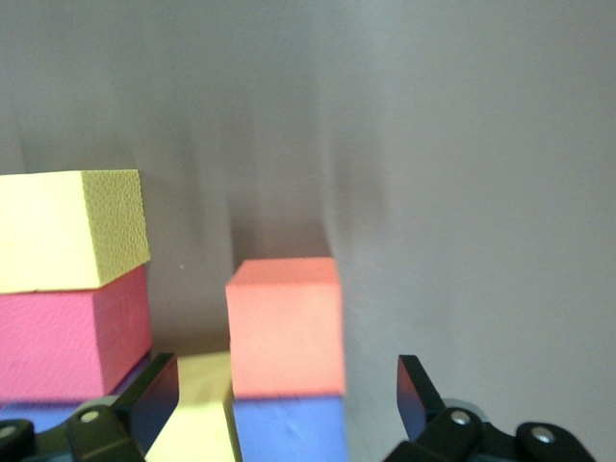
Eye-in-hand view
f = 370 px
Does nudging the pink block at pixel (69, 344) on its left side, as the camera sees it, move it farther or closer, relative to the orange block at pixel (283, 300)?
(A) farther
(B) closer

B

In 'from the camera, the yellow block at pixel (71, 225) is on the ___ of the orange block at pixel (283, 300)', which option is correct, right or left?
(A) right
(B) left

B

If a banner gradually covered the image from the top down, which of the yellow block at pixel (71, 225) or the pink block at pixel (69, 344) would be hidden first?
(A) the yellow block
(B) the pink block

A

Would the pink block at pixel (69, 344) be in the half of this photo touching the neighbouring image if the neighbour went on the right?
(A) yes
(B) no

B

